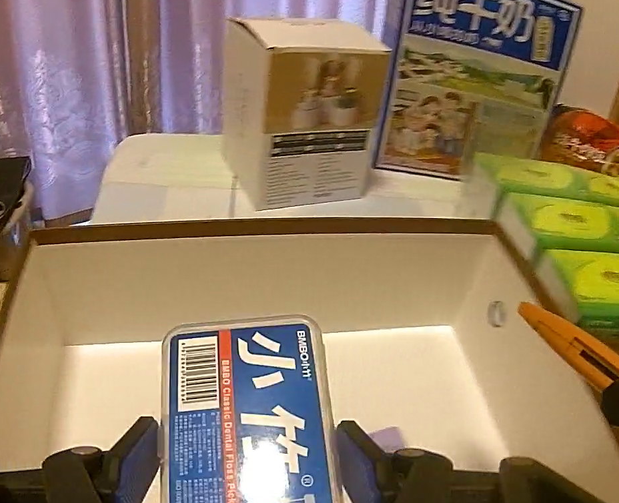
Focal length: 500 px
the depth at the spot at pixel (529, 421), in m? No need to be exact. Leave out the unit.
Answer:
0.32
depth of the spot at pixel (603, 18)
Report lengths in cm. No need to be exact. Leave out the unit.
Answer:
69
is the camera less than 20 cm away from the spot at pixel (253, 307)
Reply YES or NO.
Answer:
NO
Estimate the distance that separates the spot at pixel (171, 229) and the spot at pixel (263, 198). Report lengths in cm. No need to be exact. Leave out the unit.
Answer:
22
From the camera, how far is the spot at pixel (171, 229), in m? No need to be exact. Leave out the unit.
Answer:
0.32
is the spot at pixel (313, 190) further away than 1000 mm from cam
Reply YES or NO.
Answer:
NO
